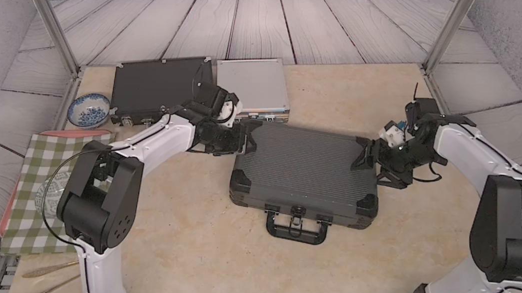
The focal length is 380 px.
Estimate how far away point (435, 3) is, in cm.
109.2
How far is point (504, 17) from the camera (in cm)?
93.5
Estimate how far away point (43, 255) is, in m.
0.846
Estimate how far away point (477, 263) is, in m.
0.493
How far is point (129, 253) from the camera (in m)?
0.858
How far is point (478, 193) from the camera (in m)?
0.522
